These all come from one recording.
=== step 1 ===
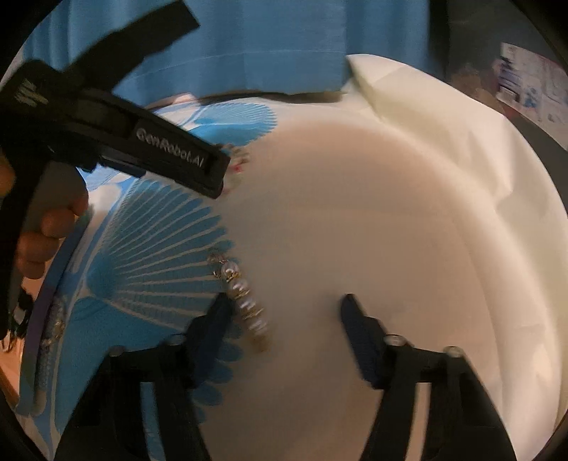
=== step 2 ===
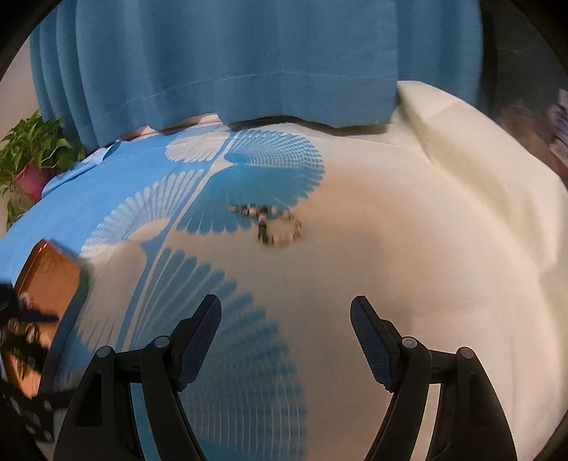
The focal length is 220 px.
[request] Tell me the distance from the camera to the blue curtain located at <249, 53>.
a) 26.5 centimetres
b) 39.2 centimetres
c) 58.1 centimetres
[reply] a
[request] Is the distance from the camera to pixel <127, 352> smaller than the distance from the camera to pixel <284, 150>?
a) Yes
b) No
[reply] a
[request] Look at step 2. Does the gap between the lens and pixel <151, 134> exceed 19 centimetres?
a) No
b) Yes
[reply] b
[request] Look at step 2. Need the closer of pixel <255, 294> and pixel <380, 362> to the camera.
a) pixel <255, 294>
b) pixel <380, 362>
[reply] b
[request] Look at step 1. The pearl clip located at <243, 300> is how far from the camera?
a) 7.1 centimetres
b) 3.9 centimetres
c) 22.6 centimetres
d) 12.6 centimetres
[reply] d
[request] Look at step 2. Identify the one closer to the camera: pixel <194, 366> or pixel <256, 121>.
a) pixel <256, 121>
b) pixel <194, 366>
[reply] b
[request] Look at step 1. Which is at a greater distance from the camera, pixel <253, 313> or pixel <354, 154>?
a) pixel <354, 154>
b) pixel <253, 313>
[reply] a
